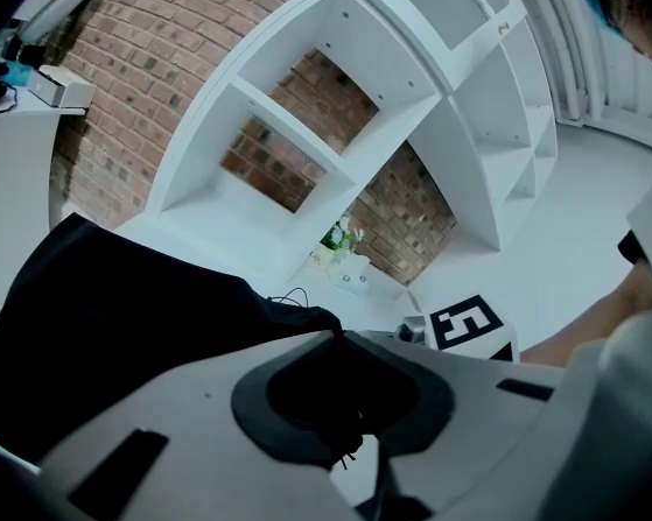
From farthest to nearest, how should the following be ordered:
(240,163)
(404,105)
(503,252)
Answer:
(503,252), (240,163), (404,105)

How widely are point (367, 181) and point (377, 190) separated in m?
0.377

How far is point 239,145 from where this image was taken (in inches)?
17.35

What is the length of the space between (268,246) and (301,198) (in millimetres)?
238

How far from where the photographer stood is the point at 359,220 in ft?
2.220

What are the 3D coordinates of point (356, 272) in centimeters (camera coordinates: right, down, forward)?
(9.7, 3.8, 55.9)

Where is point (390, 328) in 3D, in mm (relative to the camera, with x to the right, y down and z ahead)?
(208, 226, 543)

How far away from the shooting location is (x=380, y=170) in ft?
1.893

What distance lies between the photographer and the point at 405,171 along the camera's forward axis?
595mm

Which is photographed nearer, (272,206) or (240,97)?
(240,97)

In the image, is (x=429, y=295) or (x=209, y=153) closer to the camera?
(x=209, y=153)

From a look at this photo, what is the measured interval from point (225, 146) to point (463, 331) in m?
0.541

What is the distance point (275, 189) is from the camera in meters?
0.540

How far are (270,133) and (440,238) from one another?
93.0cm

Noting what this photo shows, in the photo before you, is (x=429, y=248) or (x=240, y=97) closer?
(x=240, y=97)

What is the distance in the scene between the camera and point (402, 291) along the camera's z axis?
81.6 centimetres

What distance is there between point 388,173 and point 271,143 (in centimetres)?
42.7

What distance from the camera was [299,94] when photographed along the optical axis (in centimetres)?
39.0

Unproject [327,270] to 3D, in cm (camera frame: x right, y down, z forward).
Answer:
(0.3, 3.2, 53.7)

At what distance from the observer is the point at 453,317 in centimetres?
12.3

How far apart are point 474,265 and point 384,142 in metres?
0.717

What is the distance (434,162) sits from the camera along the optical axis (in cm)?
46.6

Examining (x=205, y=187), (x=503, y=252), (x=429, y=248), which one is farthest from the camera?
(x=429, y=248)
